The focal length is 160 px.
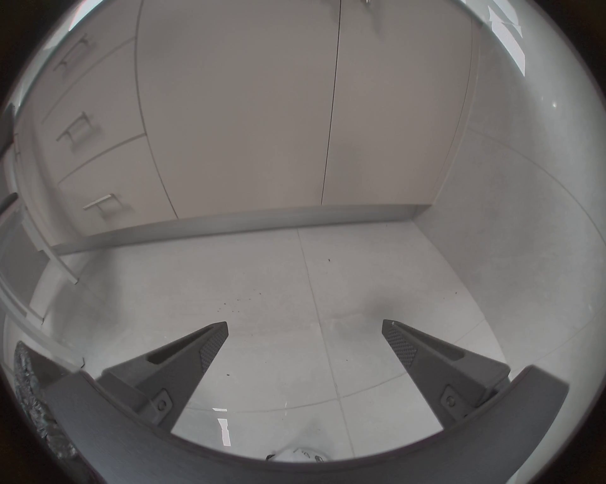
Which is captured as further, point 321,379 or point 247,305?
point 247,305

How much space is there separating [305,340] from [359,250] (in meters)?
0.289

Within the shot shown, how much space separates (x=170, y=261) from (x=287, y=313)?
1.219 feet

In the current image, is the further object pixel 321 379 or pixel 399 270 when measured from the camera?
pixel 399 270

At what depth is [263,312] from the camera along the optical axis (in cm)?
32.0

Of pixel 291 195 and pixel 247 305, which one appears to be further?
pixel 291 195

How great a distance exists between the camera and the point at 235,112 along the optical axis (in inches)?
9.25

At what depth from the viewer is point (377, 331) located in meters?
0.297

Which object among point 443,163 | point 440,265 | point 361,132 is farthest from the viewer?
point 440,265

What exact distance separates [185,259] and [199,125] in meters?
0.346

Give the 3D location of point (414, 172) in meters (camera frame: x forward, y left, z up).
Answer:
(0.376, -0.310, 0.195)

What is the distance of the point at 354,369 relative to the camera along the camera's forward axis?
244 millimetres

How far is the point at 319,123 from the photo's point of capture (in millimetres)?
275

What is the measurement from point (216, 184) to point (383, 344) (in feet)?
1.604

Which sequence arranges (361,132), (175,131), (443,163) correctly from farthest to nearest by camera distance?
(443,163) > (361,132) > (175,131)

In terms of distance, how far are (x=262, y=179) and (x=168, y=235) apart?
0.395m

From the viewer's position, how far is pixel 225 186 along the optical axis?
0.335m

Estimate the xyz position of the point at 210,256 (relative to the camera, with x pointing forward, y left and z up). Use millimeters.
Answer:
(419, 257, -39)

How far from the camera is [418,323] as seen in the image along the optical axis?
0.994ft

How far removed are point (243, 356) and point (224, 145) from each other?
403 mm

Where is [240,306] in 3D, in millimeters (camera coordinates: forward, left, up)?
(325, 132, -137)

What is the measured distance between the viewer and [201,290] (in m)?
0.343

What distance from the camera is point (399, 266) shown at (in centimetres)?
42.3
